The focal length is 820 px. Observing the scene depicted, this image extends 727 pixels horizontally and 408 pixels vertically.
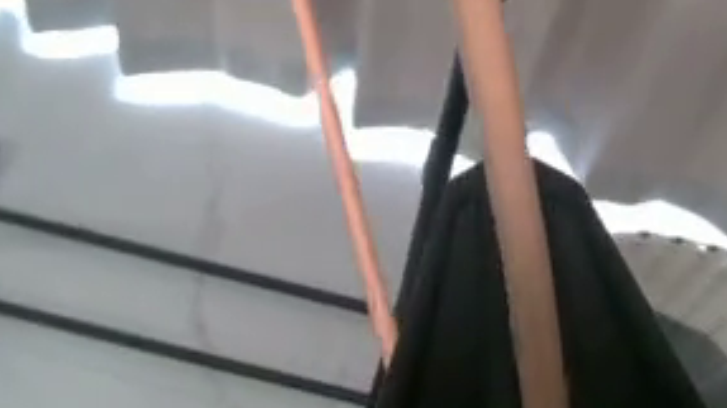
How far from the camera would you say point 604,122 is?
50.83 inches

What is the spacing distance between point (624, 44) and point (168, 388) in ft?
2.672

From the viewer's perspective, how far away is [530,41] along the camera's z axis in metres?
1.190

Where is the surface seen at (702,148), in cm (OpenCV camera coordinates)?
(55.2, -9.1, 128.7)

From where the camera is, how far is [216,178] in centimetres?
134.4

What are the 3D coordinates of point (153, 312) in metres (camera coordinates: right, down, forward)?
(-0.303, 0.158, 1.218)

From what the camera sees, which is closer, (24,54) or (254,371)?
(254,371)

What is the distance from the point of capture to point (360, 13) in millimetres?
1210

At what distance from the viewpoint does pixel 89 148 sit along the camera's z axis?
1.354 metres

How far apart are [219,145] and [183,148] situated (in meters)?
0.056

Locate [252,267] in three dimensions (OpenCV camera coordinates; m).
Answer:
(-0.168, 0.096, 1.269)

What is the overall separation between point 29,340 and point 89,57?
0.511 m

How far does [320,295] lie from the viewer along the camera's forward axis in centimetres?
124.5

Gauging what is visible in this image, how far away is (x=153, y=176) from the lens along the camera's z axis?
1.339 meters

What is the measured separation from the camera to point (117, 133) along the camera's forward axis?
4.497ft

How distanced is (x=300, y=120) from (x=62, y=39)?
433mm

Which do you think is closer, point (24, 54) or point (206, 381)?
point (206, 381)

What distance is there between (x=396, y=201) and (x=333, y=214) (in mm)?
108

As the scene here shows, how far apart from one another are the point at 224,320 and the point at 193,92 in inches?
16.38

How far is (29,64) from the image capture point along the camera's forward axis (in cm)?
142.2
